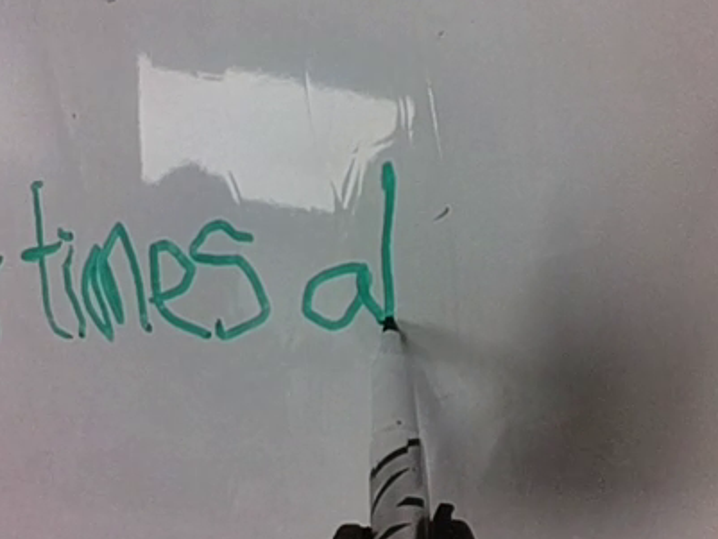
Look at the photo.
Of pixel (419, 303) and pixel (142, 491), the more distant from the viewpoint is pixel (142, 491).
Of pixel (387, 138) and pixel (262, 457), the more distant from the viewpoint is pixel (262, 457).
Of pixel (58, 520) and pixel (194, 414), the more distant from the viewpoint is pixel (58, 520).
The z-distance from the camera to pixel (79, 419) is 16.2 cm.
